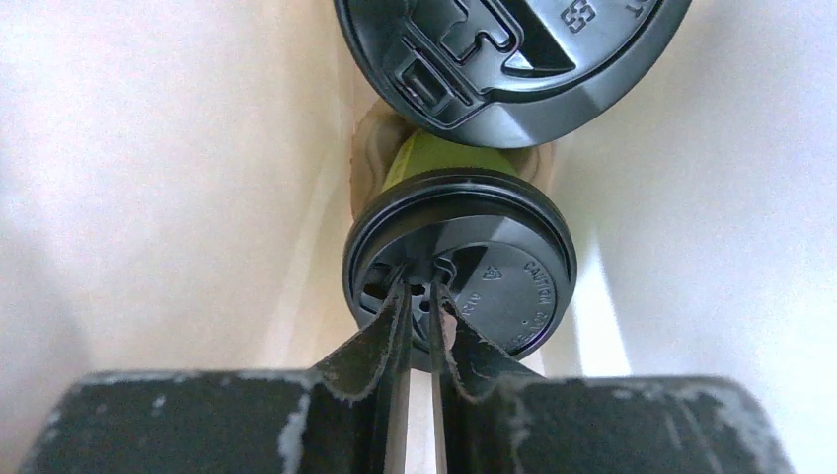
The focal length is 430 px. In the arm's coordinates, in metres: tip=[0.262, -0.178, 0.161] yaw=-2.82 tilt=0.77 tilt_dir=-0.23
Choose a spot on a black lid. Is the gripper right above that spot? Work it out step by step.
Black lid: at (463, 226)
Spot straight below the gripper: (438, 277)
Offset right in the picture ≈ 0.006 m
Offset up in the picture ≈ 0.020 m
Picture right, in the arm's axes = (cos(yaw), sin(yaw)) = (cos(-2.82), sin(-2.82)) = (-0.949, -0.316)
Picture up, in the arm's axes = (-sin(yaw), cos(yaw)) = (0.316, -0.949)
Move = offset right × picture right + offset up × picture up = 0.006 × (-0.949, -0.316) + 0.020 × (0.316, -0.949) = (0.001, -0.021) m
New position = tip + move = (0.262, -0.178) + (0.001, -0.021) = (0.263, -0.199) m
Length of the move = √(0.001² + (-0.021)²) = 0.021 m
Lined up (within 0.02 m)? 0.021 ≥ 0.02, so no
